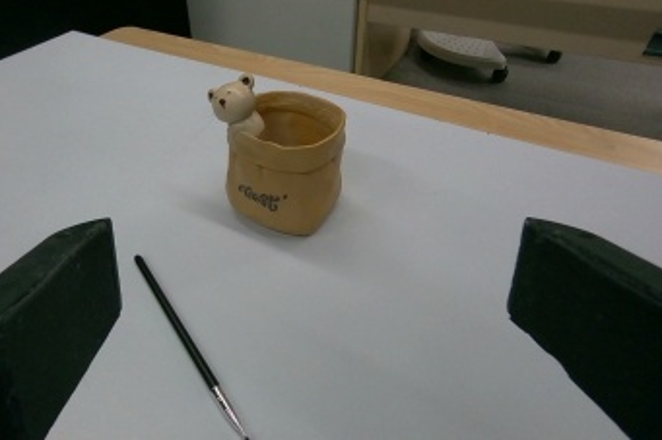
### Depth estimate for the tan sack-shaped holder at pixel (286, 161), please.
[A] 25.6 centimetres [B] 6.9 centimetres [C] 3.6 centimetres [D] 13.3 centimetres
A

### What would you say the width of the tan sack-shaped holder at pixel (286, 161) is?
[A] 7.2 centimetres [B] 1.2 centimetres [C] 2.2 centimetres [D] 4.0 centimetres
A

